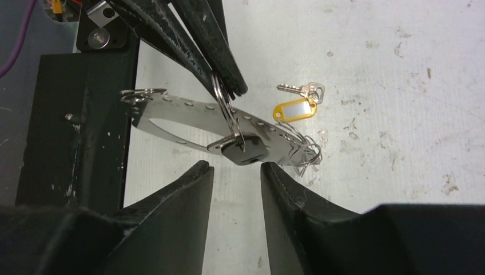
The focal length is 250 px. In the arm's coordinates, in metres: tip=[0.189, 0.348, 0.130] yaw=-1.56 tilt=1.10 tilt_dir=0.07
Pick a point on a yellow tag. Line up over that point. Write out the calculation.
Yellow tag: at (291, 111)
Going straight down, the gripper lands at: (251, 179)
Offset right in the picture ≈ 0.048 m
Offset up in the picture ≈ 0.075 m
Picture right, in the arm's axes = (cos(yaw), sin(yaw)) = (cos(-1.56), sin(-1.56)) = (0.011, -1.000)
Picture up, in the arm's axes = (-sin(yaw), cos(yaw)) = (1.000, 0.011)
Move = offset right · picture right + offset up · picture up = 0.048 · (0.011, -1.000) + 0.075 · (1.000, 0.011) = (0.076, -0.047) m
Target = tip + move = (0.189, 0.348) + (0.076, -0.047) = (0.265, 0.301) m
Distance to move = √(0.076² + (-0.047)²) = 0.089 m
Lined up already (within 0.02 m)? 0.089 ≥ 0.02, so no
